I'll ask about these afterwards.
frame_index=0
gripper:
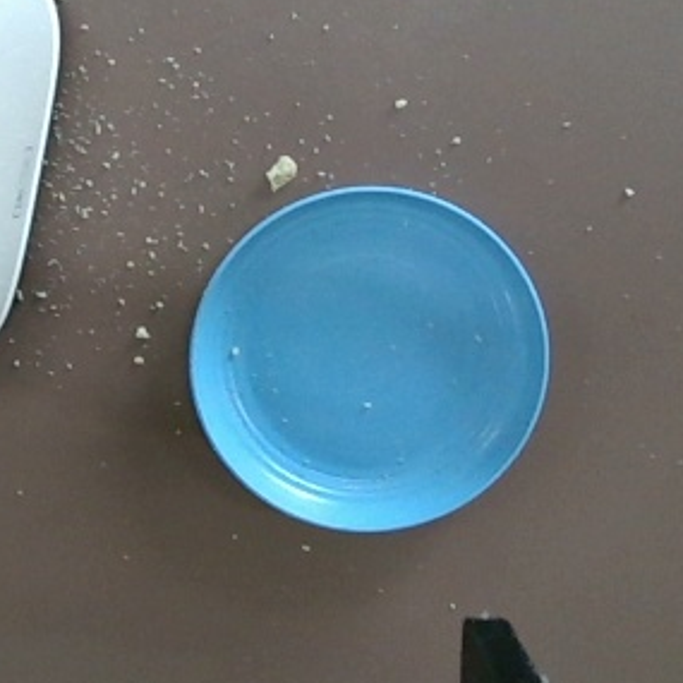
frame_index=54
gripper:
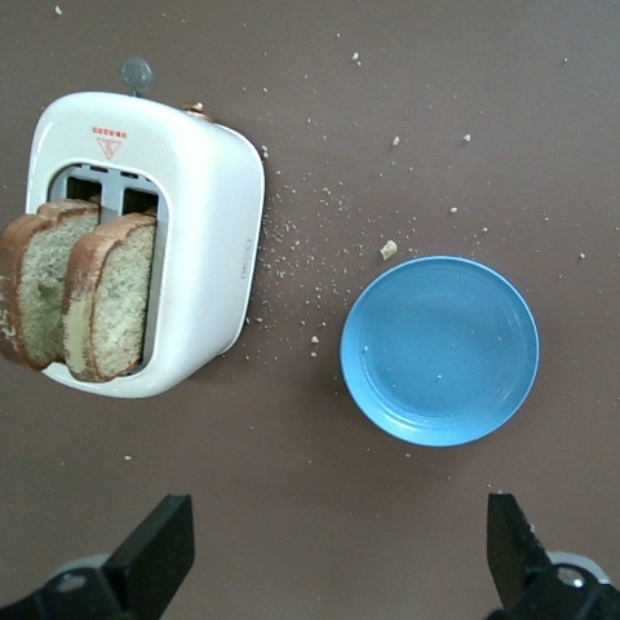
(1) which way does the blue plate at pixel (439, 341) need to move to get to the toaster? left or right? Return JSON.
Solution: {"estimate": "left"}
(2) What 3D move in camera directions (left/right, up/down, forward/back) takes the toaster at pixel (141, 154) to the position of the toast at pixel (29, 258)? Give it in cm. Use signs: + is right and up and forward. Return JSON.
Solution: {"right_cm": -4.8, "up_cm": -7.6, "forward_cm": -4.2}
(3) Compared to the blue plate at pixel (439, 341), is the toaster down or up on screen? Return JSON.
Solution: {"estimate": "up"}
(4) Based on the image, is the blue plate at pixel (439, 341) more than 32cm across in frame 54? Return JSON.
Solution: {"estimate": false}
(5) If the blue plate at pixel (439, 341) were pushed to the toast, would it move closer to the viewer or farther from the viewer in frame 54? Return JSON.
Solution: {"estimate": "closer"}
